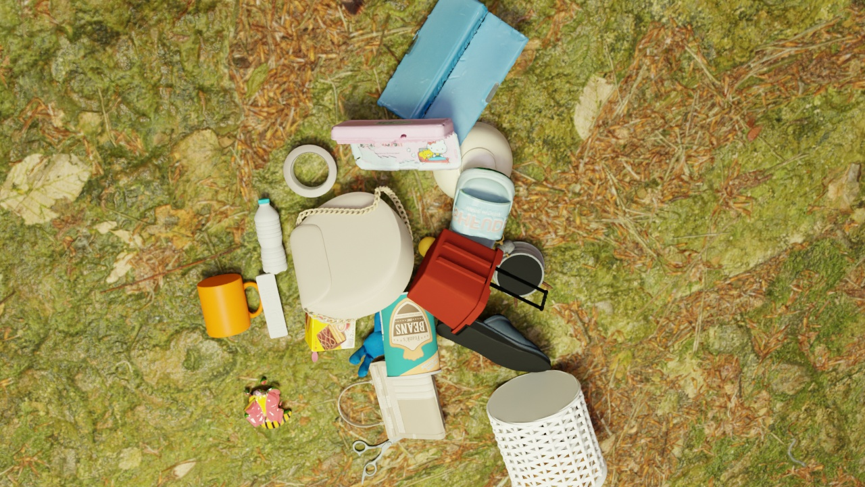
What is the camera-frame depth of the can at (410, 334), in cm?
110.4
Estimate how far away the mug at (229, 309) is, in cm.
114.0
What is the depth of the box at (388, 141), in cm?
104.5
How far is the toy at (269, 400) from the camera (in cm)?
120.9
